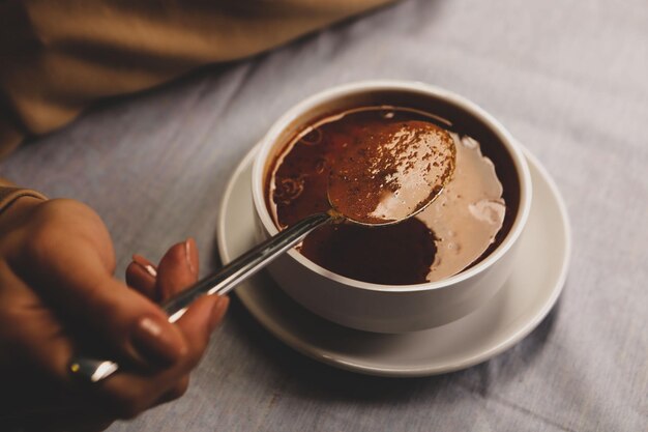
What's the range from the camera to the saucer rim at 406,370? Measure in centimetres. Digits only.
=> 41.6
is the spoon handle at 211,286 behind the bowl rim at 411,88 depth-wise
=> No.
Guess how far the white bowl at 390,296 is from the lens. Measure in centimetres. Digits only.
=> 39.9
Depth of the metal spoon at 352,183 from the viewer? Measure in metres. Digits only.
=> 0.434
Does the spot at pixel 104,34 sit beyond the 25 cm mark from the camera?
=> Yes.
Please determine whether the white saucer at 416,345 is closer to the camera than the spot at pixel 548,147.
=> Yes.
